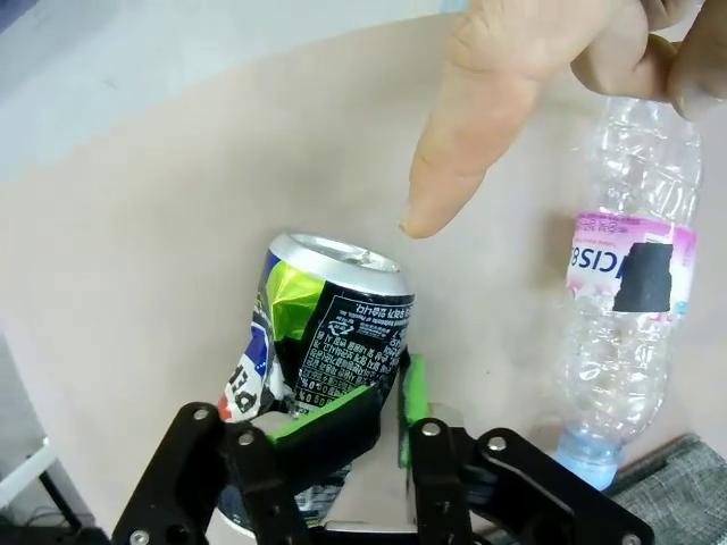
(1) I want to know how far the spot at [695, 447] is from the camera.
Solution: 17.9 cm from the camera.
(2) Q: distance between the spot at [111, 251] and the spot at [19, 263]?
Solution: Straight line: 6.7 cm.
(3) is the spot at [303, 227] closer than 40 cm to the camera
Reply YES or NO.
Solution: YES.
